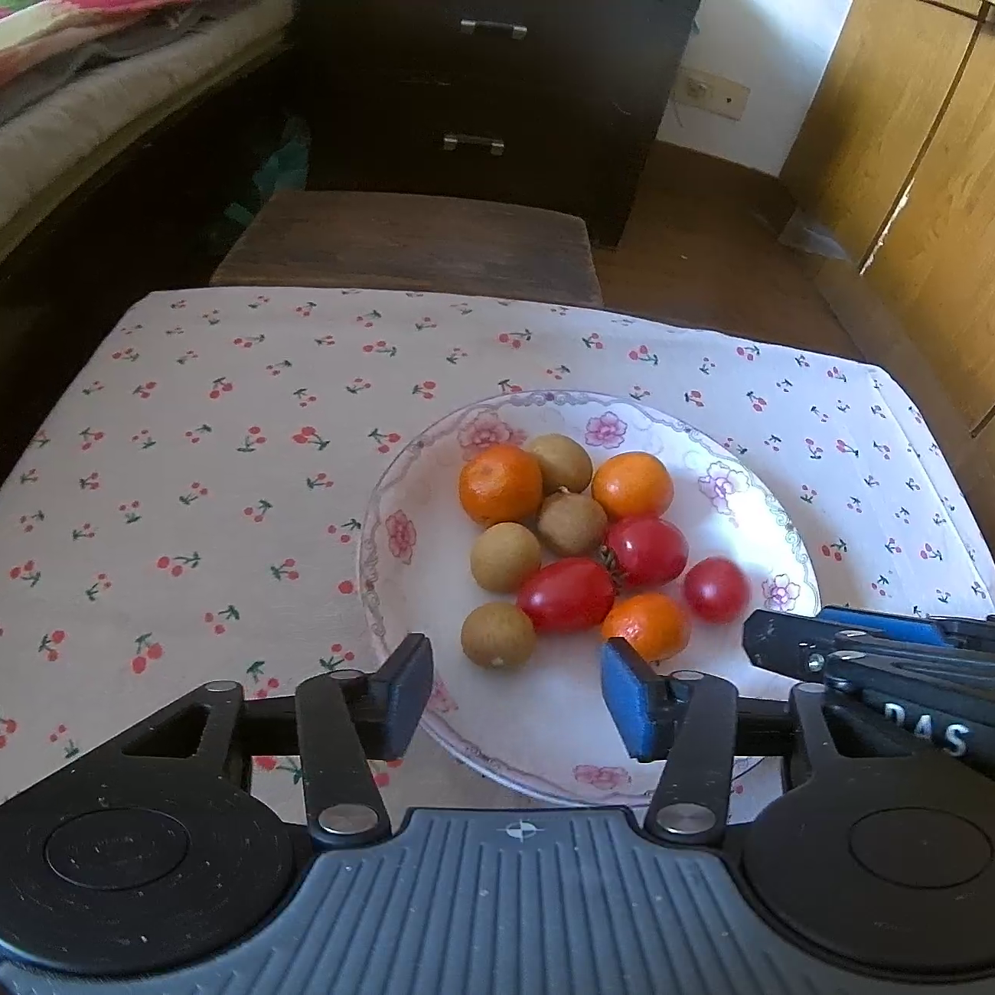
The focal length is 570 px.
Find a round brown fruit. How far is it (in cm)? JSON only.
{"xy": [498, 637], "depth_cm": 19.3}
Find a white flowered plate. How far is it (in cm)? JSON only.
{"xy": [536, 727], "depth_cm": 19.2}
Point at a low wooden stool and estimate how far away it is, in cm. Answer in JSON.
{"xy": [311, 236], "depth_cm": 37.3}
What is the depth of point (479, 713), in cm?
18.6
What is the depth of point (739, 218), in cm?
115.2
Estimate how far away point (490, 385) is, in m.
0.31
